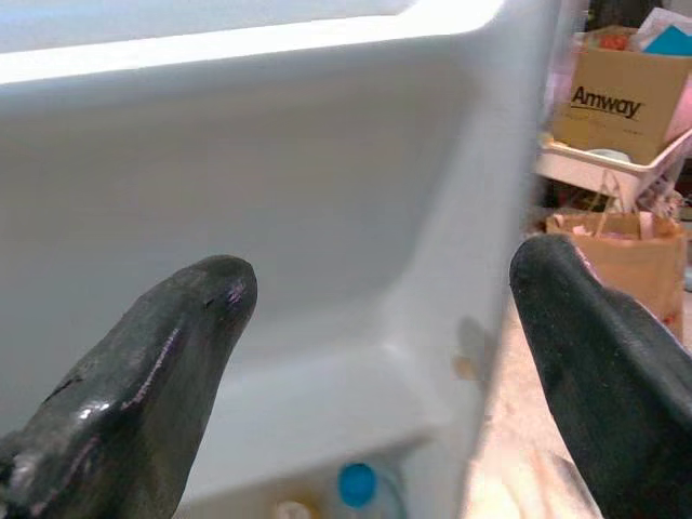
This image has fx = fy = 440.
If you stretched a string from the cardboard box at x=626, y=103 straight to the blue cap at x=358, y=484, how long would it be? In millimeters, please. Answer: Best guess: 1255 millimeters.
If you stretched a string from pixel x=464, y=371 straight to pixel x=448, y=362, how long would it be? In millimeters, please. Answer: Best guess: 13 millimeters.
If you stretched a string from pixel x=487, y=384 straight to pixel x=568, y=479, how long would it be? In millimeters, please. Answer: Best guess: 837 millimeters.
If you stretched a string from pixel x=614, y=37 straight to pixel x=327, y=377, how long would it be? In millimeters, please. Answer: Best guess: 1461 millimeters.
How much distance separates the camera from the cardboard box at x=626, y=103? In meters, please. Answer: Roughly 1.154 meters from the viewpoint.
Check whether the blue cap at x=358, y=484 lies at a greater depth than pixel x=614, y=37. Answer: no
